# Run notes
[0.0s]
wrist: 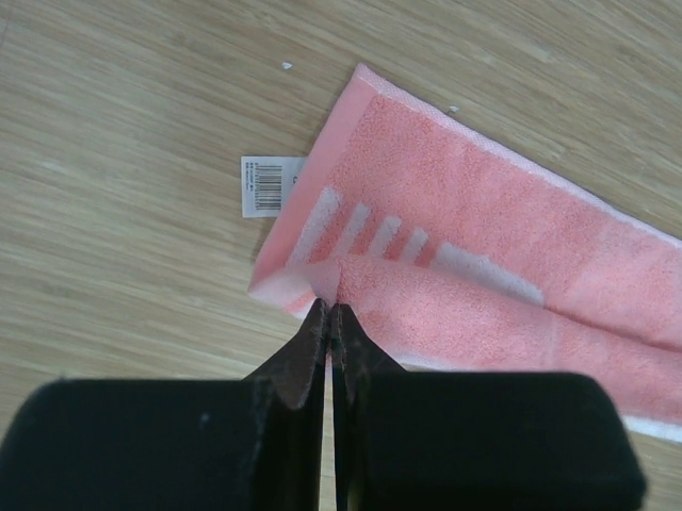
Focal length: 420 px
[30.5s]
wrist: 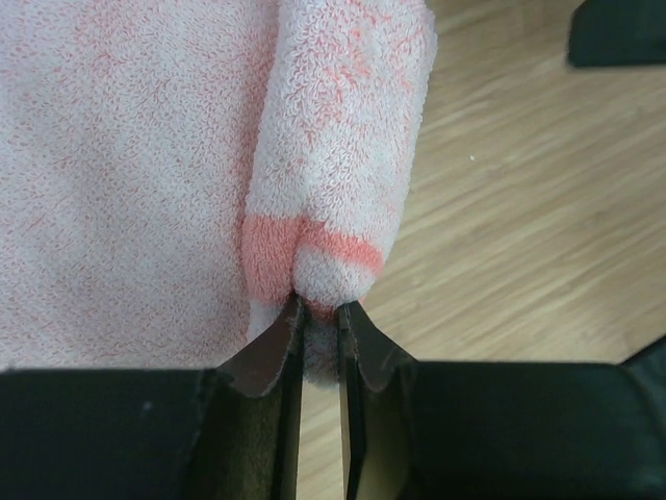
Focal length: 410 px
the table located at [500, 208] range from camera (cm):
18
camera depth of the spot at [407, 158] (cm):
14
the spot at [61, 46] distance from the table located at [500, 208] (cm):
17
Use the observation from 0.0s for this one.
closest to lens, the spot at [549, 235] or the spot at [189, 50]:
spot at [189, 50]
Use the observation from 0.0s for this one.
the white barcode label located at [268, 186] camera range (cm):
21
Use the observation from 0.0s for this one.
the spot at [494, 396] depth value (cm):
3
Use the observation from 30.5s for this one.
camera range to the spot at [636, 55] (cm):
8
